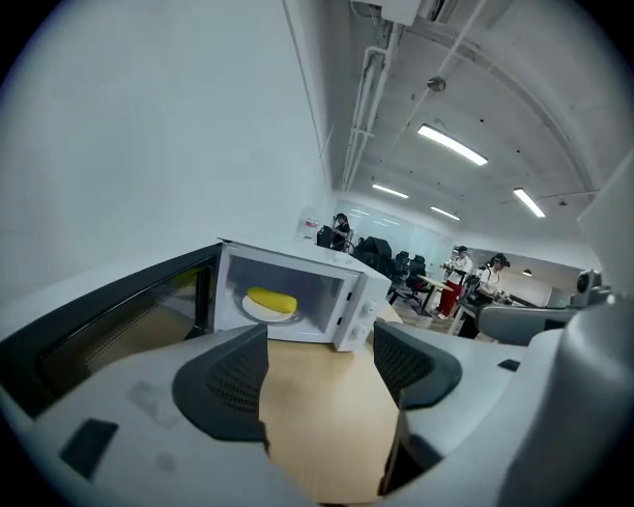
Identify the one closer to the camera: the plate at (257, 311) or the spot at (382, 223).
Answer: The plate at (257, 311) is in front.
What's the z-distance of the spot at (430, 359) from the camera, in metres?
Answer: 0.042 metres from the camera.
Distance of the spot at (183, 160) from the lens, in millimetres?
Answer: The spot at (183, 160) sits about 346 millimetres away.
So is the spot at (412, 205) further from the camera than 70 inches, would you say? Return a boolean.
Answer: true
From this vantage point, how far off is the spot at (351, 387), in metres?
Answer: Roughly 0.298 metres.
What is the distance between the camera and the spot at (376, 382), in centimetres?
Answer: About 32.2 centimetres from the camera.
